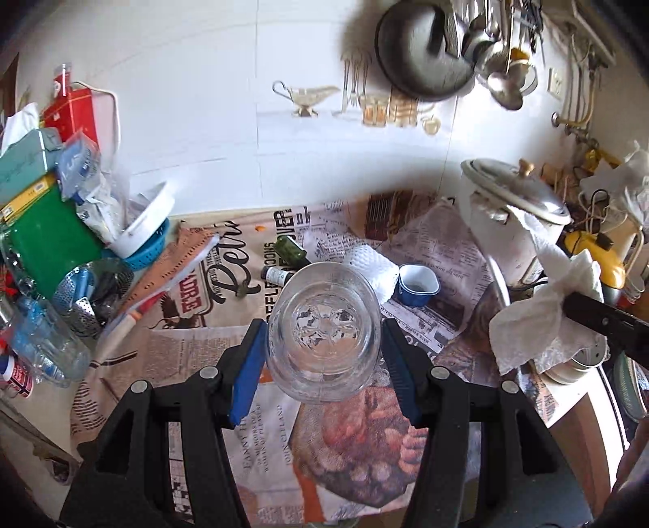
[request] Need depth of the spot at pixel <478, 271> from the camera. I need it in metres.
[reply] 0.362 m.
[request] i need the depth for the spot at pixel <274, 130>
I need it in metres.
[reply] 0.437 m.
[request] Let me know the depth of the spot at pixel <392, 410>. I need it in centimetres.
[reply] 26.0 cm.
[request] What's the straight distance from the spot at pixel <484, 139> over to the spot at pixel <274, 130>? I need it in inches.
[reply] 19.7 in.
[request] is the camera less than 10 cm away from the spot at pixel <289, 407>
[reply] No.
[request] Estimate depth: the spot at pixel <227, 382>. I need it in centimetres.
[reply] 7.0 cm.
